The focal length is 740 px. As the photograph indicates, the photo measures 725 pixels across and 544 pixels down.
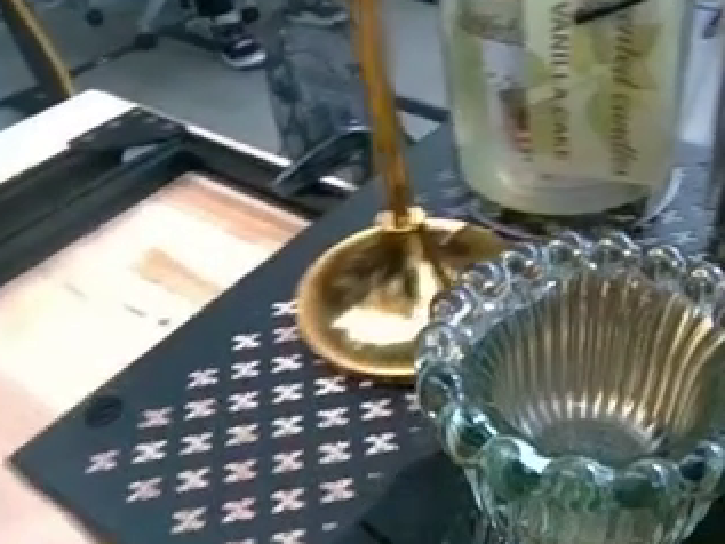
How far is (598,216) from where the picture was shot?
0.720ft

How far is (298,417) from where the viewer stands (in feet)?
0.64

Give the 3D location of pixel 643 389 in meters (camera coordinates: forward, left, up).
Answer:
(0.084, -0.034, -0.014)

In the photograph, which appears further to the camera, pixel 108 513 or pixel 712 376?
pixel 108 513

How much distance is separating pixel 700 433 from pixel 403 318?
134 millimetres

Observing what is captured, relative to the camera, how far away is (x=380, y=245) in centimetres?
21.6

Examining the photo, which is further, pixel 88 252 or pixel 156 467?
pixel 88 252

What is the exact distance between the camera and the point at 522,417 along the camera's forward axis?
8.6cm

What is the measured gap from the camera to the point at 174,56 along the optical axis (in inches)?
118.41

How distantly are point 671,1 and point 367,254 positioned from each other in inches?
4.18

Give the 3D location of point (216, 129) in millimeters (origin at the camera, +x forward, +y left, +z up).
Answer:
(2497, 435, 441)

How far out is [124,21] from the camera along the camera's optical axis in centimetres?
332.1

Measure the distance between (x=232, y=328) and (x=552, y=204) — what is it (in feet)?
0.33

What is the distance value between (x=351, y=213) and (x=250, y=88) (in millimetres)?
2550

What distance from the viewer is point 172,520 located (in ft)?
0.59

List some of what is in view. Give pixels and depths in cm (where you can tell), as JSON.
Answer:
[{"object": "labelled jar candle", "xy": [570, 58], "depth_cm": 17.9}, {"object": "ribbed clear glass candle holder", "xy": [593, 408]}]

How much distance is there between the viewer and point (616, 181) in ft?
0.62

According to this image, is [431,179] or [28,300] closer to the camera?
[431,179]
